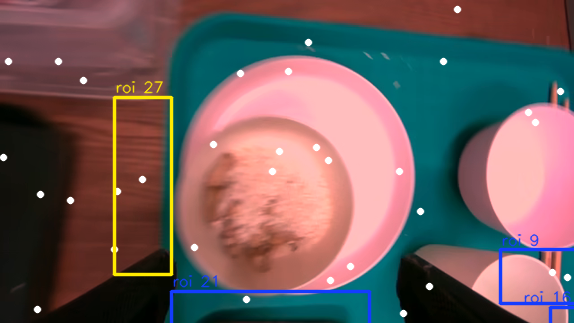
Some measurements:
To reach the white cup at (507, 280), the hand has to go right.
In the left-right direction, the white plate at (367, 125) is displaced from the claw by 2.7 inches to the right.
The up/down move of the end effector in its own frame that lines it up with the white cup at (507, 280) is 3.5 inches down.
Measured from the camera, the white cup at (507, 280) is 7.8 inches away.
